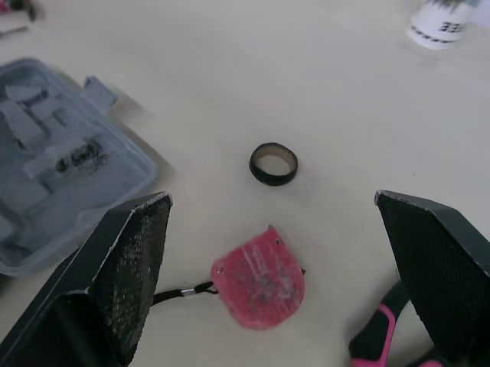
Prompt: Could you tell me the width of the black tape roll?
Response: 44 mm.

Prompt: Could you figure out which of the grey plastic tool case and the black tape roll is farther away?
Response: The black tape roll.

